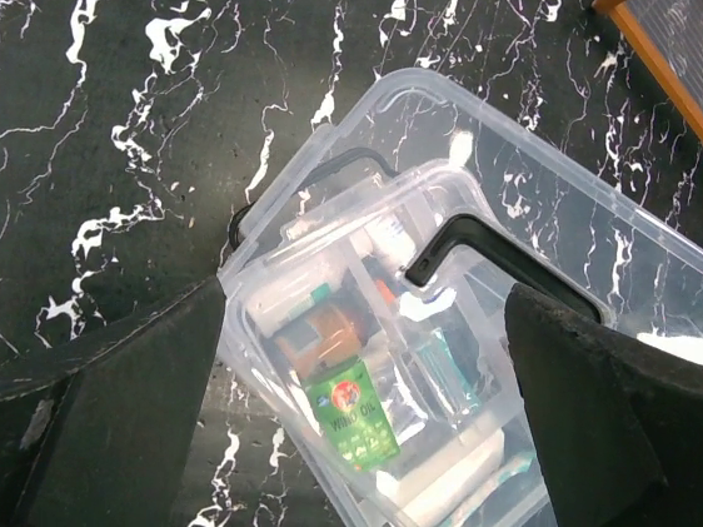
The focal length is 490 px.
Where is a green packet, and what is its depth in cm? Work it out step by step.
Location: (352, 414)
Endpoints: (330, 366), (371, 466)
Size in pixels = √((371 − 330)² + (466 − 366)²) = 108 px
Actual size ≈ 5.9 cm
Distance = focal length × actual size ÷ size in pixels = 490 × 5.9 ÷ 108 = 26.8 cm
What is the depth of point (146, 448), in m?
0.100
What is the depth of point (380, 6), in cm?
40.3
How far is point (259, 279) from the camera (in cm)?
24.4
